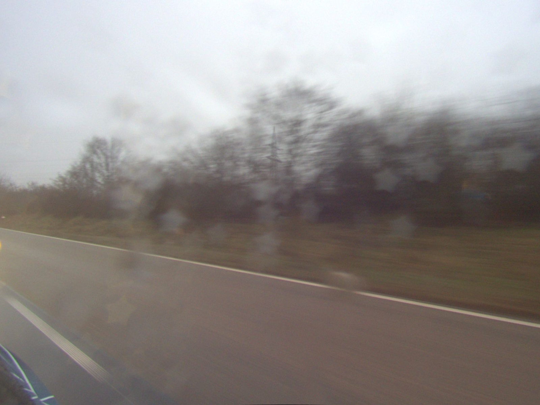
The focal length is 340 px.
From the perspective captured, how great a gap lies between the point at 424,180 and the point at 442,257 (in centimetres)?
280

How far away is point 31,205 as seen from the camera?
40.9m

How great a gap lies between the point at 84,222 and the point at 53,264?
18455 mm

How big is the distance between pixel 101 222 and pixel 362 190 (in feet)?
63.7

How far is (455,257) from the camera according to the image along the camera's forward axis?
7.47 m

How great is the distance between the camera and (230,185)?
637 inches

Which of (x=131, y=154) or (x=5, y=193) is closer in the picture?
(x=131, y=154)

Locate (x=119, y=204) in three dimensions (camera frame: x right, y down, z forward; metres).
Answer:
(-10.32, 0.13, 23.78)

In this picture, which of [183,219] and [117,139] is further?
[117,139]

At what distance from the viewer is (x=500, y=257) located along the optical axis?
688 centimetres

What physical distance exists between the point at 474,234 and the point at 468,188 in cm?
144

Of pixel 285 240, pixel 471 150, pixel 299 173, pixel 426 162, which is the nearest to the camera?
pixel 471 150

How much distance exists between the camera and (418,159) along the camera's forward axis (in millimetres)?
10281

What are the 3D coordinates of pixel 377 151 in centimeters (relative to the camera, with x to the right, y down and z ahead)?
(374, -171, 1150)

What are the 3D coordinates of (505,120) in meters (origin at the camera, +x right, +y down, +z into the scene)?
(6.41, -2.15, 8.85)

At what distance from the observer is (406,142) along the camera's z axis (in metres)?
10.8

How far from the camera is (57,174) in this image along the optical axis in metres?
38.3

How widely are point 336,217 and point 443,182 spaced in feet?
11.3

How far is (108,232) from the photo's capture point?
2026 centimetres

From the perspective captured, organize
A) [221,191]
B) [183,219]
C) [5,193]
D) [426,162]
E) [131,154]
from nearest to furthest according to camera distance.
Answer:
[426,162] < [221,191] < [183,219] < [131,154] < [5,193]

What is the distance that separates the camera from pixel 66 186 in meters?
34.5

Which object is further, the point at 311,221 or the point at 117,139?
the point at 117,139

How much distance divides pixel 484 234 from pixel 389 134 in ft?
16.8
